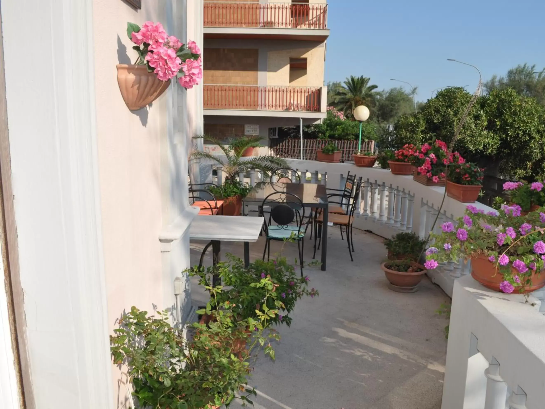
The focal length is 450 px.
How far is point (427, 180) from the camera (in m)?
4.980
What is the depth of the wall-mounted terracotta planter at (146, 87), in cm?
184.7
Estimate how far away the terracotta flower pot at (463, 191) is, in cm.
399.4
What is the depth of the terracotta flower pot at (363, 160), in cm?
691.8
